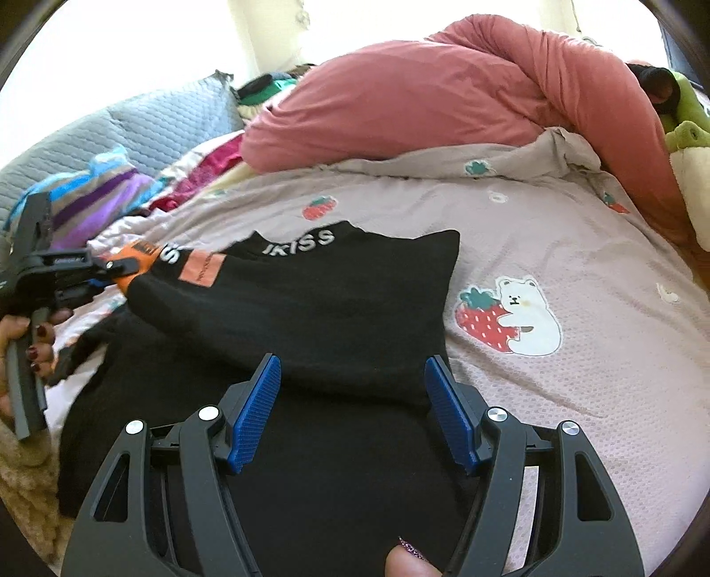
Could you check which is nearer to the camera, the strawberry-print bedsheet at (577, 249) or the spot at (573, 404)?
spot at (573, 404)
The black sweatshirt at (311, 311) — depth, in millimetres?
232
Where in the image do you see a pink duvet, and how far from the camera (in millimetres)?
(444, 102), 348 millimetres
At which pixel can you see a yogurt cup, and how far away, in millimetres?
Not in frame.
